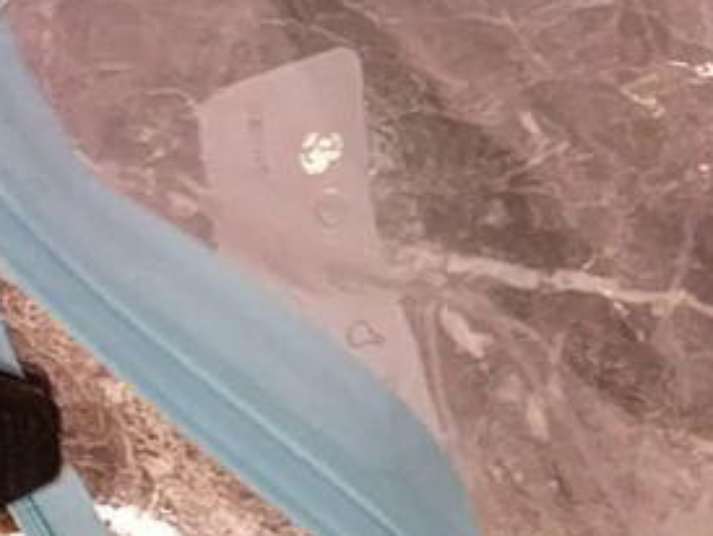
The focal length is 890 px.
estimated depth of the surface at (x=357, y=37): 23.7 cm
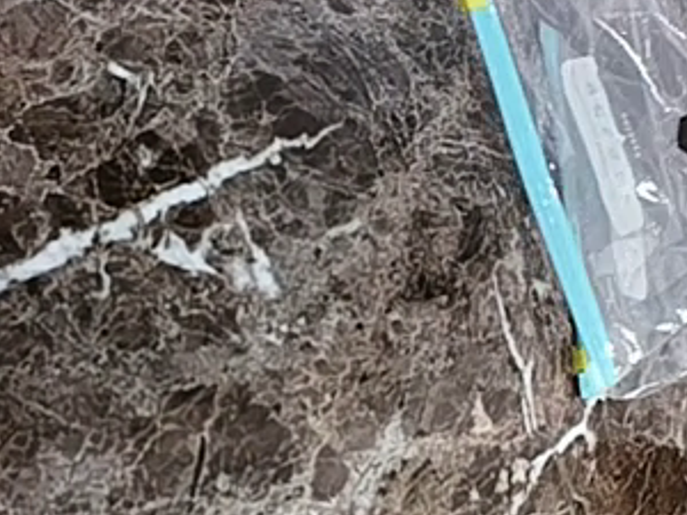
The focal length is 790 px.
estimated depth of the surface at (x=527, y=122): 35.3 cm
